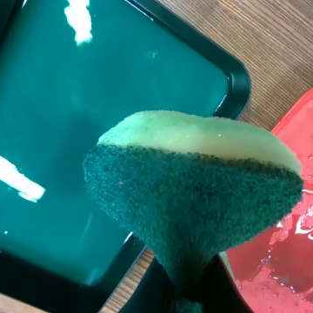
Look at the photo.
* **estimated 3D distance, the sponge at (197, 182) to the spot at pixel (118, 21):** 197 mm.
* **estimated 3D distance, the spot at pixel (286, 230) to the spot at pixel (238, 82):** 164 mm.
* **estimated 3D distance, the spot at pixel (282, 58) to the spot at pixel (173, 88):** 97 mm.
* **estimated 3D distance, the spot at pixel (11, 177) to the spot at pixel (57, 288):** 116 mm.
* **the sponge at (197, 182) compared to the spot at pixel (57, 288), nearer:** The sponge at (197, 182).
